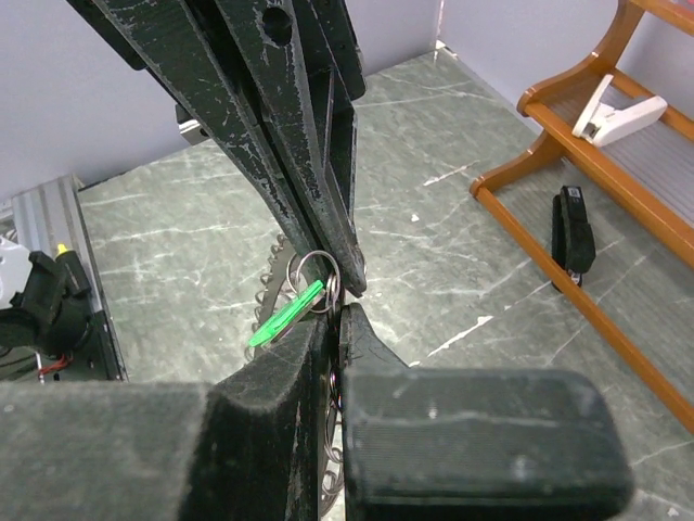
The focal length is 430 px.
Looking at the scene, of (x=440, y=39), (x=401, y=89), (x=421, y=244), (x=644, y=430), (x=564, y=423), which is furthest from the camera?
(x=440, y=39)

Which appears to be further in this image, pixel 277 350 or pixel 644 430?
pixel 644 430

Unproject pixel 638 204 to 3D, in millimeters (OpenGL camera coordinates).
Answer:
(290, 54, -432)

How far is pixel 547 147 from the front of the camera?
24.48 inches

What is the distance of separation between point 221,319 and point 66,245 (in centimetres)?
27.9

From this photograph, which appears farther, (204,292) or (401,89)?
(401,89)

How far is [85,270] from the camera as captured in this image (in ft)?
1.965

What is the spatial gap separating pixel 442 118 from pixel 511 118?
11.7 centimetres

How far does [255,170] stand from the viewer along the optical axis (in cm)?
12.6

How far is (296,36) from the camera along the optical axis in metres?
0.115

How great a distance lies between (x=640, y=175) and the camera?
1.498 ft

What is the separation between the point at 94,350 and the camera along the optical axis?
530 millimetres

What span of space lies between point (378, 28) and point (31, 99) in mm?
571

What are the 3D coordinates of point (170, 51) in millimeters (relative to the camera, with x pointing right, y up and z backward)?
(-48, 54, -110)

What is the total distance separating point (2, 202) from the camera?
0.671m

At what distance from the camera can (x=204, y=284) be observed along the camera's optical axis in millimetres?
582

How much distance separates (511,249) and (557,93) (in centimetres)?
20.6

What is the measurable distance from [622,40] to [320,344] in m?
0.591

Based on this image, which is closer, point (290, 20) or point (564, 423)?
point (564, 423)

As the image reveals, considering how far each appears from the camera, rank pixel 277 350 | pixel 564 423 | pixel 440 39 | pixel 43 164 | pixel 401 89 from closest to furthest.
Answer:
pixel 564 423, pixel 277 350, pixel 43 164, pixel 401 89, pixel 440 39

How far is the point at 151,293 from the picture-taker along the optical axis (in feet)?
1.898

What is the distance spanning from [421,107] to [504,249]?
312 mm

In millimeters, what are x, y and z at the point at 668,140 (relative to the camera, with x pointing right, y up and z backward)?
(358, 133, -481)
